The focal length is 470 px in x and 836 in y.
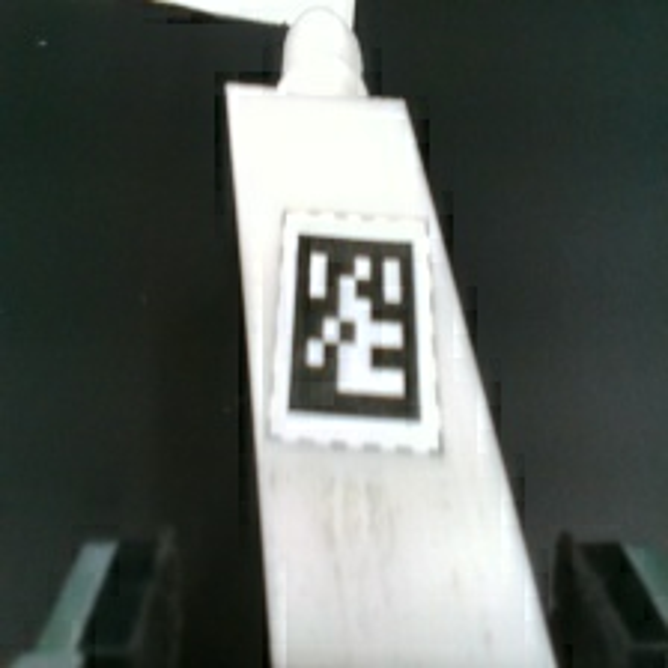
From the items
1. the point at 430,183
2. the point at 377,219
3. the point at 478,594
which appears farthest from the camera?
the point at 430,183

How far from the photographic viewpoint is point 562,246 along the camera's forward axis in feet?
0.426

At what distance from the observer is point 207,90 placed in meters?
0.146

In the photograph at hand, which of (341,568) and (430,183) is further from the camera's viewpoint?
(430,183)

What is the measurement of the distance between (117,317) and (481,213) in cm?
9.7

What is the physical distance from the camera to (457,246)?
0.128 metres

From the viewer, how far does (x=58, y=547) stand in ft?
0.319

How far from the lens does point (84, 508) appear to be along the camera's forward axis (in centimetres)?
10.0

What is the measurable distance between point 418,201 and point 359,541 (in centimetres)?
3.8

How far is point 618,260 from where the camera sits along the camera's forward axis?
0.129 meters

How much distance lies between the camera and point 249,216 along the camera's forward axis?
0.083m

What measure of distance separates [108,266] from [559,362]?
114mm

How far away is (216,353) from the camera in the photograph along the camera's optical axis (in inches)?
4.49

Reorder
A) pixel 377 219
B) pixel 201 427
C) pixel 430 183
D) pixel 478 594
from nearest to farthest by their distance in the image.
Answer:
pixel 478 594 < pixel 377 219 < pixel 201 427 < pixel 430 183

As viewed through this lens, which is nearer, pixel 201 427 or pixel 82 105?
pixel 201 427

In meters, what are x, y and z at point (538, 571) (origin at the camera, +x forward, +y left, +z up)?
(0.099, -0.042, -0.029)

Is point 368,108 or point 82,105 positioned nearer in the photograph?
point 368,108

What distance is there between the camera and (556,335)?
11.9 cm

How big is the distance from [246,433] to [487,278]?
0.218 ft

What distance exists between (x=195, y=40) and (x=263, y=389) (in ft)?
0.351

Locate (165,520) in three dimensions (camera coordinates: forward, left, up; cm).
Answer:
(10.0, 3.7, -2.3)

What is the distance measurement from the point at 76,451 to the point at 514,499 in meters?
0.097

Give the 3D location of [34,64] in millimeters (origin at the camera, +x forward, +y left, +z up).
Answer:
(147, 95, 46)
